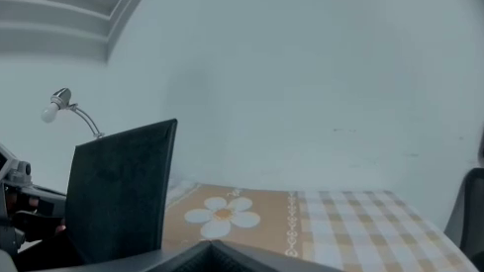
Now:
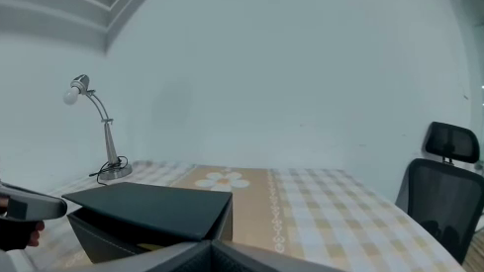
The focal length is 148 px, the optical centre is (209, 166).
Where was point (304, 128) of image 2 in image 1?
[340, 134]
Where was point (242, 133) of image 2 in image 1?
[255, 144]
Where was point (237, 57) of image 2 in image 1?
[241, 46]
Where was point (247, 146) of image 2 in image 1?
[262, 162]
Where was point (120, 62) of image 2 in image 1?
[119, 72]
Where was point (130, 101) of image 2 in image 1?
[129, 112]
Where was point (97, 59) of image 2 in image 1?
[98, 71]
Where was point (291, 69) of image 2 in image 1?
[315, 54]
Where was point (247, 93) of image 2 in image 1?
[259, 90]
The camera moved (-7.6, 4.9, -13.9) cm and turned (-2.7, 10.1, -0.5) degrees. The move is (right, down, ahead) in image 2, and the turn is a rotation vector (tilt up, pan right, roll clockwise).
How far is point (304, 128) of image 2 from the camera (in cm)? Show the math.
Same point in image 1: (340, 134)
Lens distortion: too large to triangulate
Estimated depth ≈ 52.2 cm
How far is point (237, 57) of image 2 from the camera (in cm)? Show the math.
Same point in image 1: (241, 46)
Lens distortion: too large to triangulate
Estimated depth ≈ 51.7 cm
